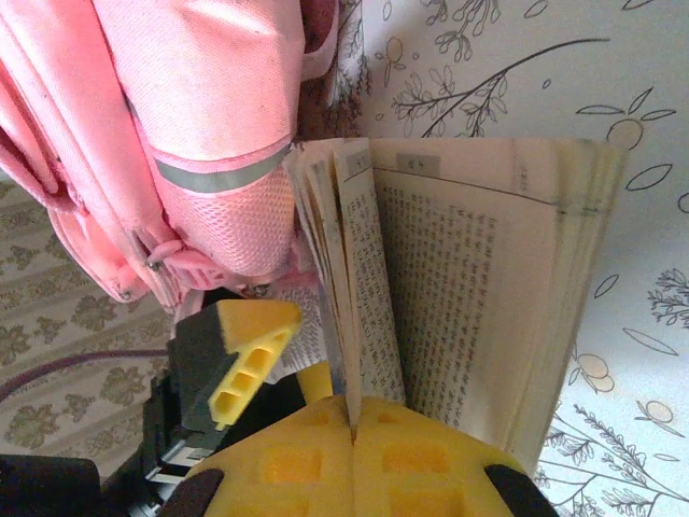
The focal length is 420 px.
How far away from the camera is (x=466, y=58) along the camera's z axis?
0.14 meters

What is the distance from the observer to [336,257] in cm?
8.7

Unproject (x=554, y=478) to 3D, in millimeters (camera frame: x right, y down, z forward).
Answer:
(83, 88, 166)

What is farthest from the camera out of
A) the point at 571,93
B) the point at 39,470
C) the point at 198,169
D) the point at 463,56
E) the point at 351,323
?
the point at 39,470

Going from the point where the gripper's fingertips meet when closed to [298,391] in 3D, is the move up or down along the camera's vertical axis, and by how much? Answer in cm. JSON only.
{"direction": "down", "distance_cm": 5.0}

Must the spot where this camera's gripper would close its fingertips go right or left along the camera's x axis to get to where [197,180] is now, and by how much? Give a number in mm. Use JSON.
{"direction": "left", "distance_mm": 59}

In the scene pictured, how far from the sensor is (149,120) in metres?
0.15

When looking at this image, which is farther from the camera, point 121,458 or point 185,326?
point 121,458

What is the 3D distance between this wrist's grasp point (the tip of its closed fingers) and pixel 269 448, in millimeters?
27

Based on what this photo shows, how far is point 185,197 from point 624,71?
0.15m

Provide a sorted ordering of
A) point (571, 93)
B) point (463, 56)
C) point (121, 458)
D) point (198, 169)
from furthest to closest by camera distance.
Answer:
point (121, 458), point (198, 169), point (463, 56), point (571, 93)

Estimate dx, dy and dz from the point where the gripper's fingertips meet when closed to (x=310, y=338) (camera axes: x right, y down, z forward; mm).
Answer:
(-31, 28, 241)

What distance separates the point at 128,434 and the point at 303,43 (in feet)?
2.45

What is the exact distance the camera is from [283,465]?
0.07 meters

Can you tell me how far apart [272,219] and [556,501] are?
168 mm

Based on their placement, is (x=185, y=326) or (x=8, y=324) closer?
(x=185, y=326)

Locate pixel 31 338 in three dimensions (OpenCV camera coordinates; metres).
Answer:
(-0.531, 0.135, 0.697)

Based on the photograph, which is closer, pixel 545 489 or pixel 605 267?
pixel 605 267

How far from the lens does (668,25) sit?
0.301 ft

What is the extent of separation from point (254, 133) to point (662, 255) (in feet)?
0.44

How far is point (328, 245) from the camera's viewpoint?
0.09 m

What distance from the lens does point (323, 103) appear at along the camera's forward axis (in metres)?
0.21

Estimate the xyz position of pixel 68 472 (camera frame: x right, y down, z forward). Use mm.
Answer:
(-146, 112, 217)

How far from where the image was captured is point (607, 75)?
0.343 ft

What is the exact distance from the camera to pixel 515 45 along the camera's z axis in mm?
121

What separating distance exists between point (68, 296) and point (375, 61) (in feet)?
2.55
